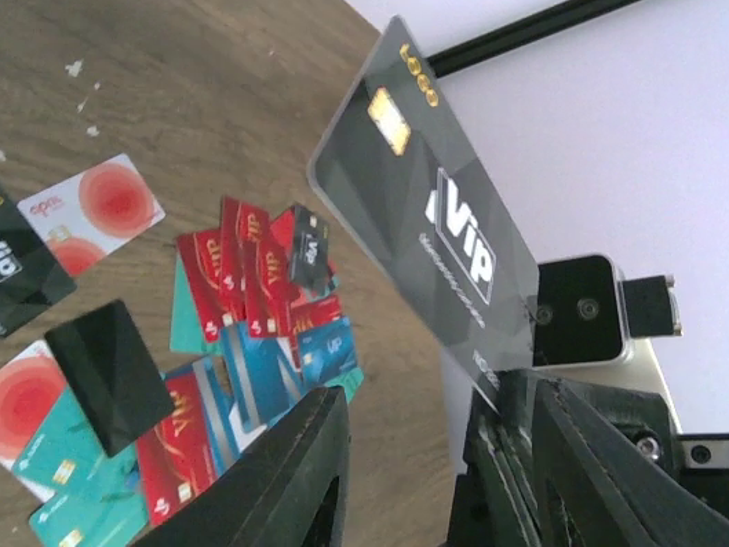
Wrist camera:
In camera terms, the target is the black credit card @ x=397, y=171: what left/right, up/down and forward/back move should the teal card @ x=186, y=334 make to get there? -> 17.9 centimetres right; 9.3 centimetres up; 29.8 centimetres back
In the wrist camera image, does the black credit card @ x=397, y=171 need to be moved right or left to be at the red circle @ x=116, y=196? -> left
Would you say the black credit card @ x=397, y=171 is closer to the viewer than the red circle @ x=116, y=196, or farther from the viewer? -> closer
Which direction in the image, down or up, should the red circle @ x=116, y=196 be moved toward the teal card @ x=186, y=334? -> down
